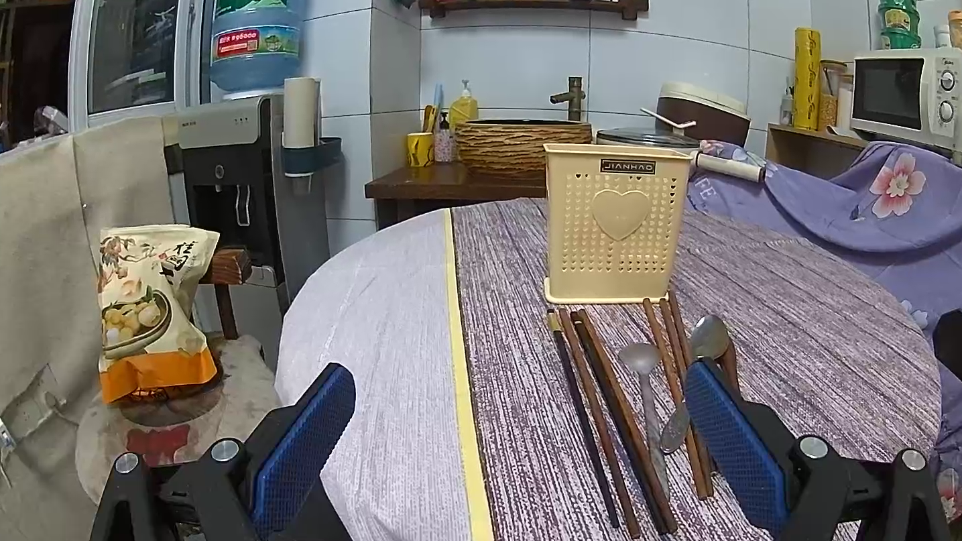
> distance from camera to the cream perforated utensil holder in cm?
38
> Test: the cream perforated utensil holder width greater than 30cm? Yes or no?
No.
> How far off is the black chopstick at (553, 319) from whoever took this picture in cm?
38
